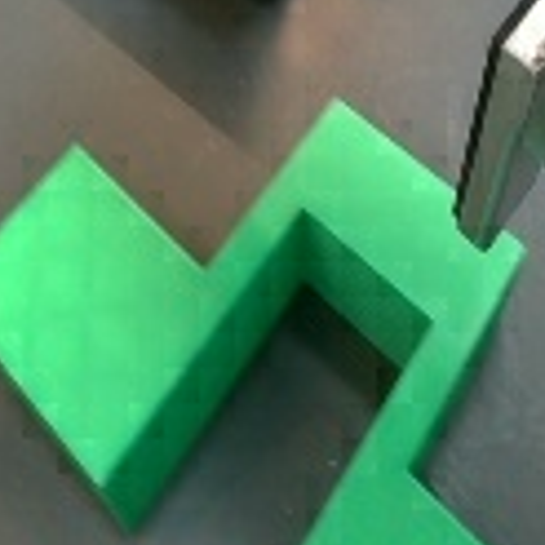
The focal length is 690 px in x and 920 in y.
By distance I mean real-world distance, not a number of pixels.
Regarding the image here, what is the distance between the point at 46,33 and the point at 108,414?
0.447 ft

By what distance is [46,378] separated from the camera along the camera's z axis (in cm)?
16.8

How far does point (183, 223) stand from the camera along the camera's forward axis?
21.9 cm

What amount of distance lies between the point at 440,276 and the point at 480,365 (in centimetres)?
3.4

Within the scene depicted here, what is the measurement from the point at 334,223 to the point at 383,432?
0.043 m

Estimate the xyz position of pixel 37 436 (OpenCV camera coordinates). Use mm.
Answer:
(-64, 33, 195)

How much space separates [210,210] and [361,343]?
0.190 ft

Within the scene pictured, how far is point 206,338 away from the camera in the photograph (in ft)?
0.559

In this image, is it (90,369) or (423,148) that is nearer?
(90,369)

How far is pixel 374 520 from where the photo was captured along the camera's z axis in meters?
0.152

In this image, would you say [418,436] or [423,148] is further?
[423,148]

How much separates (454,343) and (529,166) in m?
0.049

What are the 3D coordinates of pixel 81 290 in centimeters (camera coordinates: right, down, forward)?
(-4.8, 0.3, 17.7)

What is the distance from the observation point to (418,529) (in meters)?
0.150

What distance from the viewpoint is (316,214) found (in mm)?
181

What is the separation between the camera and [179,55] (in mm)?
246

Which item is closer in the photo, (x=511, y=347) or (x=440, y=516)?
(x=440, y=516)

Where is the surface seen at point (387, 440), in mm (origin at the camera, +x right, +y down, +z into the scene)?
(26, 28, 158)

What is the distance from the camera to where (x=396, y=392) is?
0.532 ft

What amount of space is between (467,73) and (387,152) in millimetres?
66

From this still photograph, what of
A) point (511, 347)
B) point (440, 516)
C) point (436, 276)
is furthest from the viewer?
point (511, 347)

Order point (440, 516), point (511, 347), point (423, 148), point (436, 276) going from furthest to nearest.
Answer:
point (423, 148), point (511, 347), point (436, 276), point (440, 516)

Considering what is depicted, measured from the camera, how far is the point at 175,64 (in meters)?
0.245
